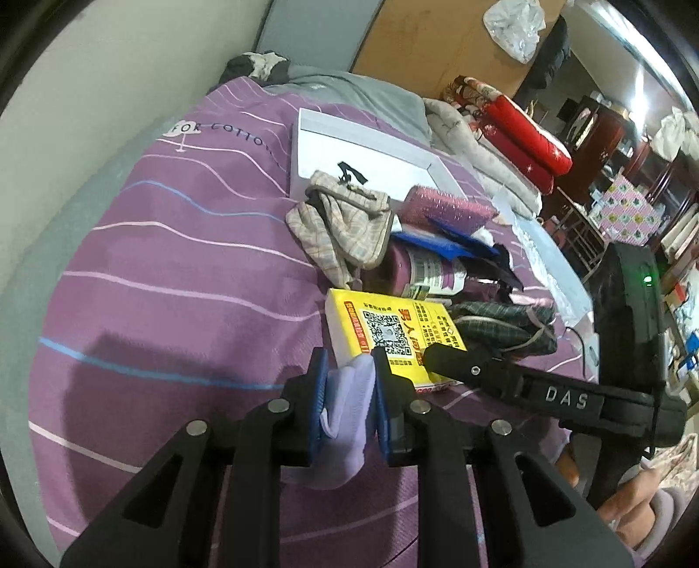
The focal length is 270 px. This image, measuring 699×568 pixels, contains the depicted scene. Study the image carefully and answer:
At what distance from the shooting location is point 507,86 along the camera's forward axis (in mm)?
866

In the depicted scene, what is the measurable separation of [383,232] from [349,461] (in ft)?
0.485

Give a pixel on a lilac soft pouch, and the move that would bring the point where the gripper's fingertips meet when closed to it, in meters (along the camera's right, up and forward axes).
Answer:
[350, 406], offset (0.002, -0.008, -0.041)

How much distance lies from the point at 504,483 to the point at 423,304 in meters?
0.152

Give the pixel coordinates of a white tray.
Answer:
(305, 130)

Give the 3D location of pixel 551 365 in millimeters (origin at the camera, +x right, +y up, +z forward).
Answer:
(255, -96, 251)

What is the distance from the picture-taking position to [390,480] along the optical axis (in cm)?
11.0

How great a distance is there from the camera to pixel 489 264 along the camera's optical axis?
0.237m

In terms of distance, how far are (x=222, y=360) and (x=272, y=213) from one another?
0.410 ft

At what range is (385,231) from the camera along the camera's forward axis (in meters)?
0.187

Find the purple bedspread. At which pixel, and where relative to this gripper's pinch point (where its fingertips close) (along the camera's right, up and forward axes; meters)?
(174,284), offset (-0.089, 0.037, -0.010)

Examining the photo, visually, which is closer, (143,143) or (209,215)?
(209,215)

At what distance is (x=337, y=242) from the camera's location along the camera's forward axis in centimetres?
17.2

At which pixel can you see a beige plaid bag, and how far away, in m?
(344, 219), 0.181 m

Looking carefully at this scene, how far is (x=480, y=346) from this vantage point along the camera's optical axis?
0.198 m

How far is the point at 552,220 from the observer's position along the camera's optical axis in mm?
1900

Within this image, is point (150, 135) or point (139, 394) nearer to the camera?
point (139, 394)

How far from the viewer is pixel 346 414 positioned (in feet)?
0.287

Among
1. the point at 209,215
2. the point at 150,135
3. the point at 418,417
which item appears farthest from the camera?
the point at 150,135

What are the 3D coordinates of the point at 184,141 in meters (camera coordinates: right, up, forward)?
(-0.153, 0.139, 0.192)

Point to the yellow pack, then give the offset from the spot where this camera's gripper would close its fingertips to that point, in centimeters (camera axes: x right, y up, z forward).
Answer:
[393, 323], offset (3.0, 1.2, 3.5)

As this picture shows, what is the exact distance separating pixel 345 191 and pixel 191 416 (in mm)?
180
